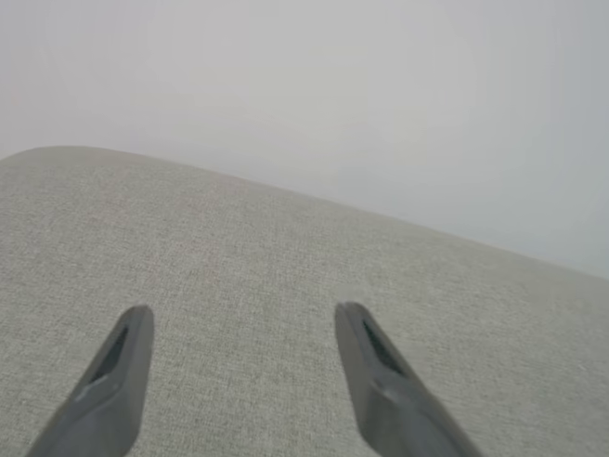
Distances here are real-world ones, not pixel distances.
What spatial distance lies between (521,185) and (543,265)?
0.665 feet

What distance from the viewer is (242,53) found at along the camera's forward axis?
0.54 m

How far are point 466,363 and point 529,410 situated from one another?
0.126 feet

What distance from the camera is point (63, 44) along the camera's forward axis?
0.54 m

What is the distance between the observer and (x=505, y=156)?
59.0cm

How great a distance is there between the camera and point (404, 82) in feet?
1.80

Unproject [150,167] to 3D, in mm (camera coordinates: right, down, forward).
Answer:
(-148, -59, 425)

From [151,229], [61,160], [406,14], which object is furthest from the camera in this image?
[406,14]

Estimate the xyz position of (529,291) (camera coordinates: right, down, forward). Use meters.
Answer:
(0.173, 0.049, 0.375)

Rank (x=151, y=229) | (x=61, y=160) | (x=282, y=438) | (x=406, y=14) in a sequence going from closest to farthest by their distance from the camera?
(x=282, y=438) → (x=151, y=229) → (x=61, y=160) → (x=406, y=14)

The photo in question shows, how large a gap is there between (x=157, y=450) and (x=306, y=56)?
46.3 centimetres

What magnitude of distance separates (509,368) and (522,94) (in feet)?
1.24

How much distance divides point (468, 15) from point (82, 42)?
0.44 m

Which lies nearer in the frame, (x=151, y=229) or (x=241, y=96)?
(x=151, y=229)

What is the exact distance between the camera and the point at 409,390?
76 mm

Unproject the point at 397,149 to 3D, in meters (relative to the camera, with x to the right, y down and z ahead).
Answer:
(0.112, -0.099, 0.588)

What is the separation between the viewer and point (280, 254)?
0.32 meters

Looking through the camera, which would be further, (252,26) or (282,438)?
(252,26)

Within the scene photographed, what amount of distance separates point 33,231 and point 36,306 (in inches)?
3.19

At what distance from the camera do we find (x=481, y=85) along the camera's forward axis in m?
0.55

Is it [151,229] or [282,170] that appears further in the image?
[282,170]

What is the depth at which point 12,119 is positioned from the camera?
591 mm

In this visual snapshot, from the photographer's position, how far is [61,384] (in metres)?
0.19
